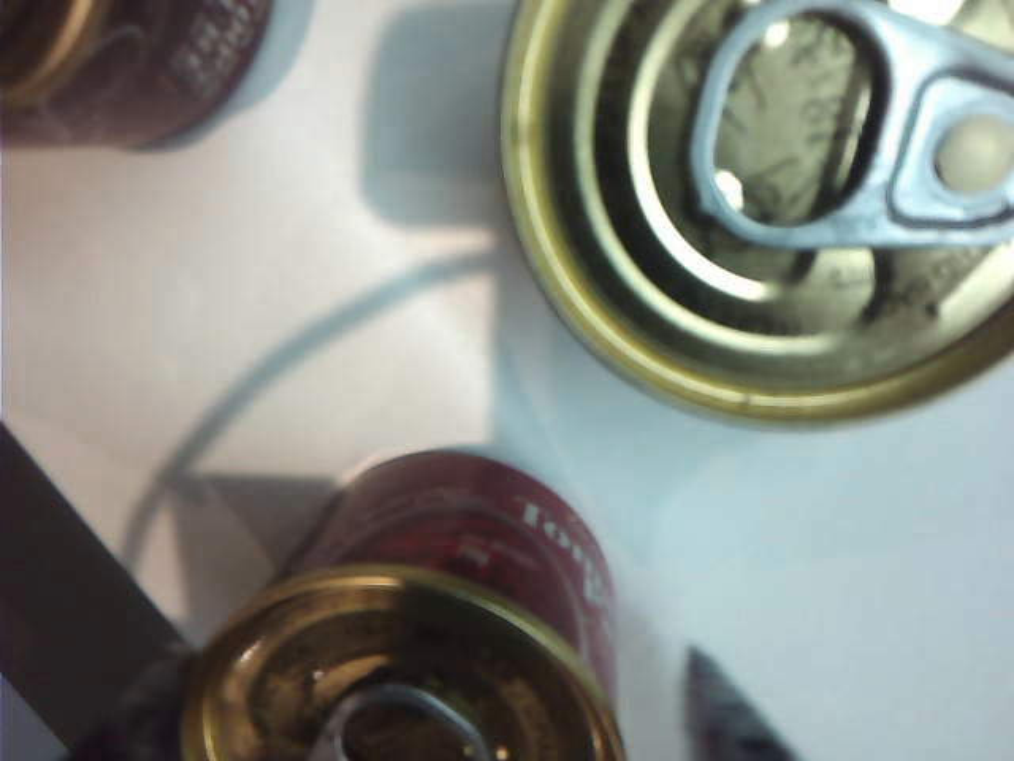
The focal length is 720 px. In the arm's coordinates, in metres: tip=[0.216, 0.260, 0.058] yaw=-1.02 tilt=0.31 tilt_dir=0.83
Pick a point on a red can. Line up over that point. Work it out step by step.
Red can: pixel (466, 516)
Where the gripper would land: (448, 658)
Gap right in the picture ≈ 0.002 m
Gap up in the picture ≈ 0.018 m
Picture right, in the arm's axes = (cos(yaw), sin(yaw)) = (cos(-1.02), sin(-1.02)) = (0.523, -0.852)
Picture up, in the arm's axes = (-sin(yaw), cos(yaw)) = (0.852, 0.523)
Move = gap right · picture right + gap up · picture up = 0.002 · (0.523, -0.852) + 0.018 · (0.852, 0.523) = (0.016, 0.008) m
Target = tip + move = (0.216, 0.260) + (0.016, 0.008) = (0.232, 0.268) m
Distance to move = √(0.016² + 0.008²) = 0.018 m
Lined up to begin with (within 0.02 m)? 0.018 < 0.02, so yes
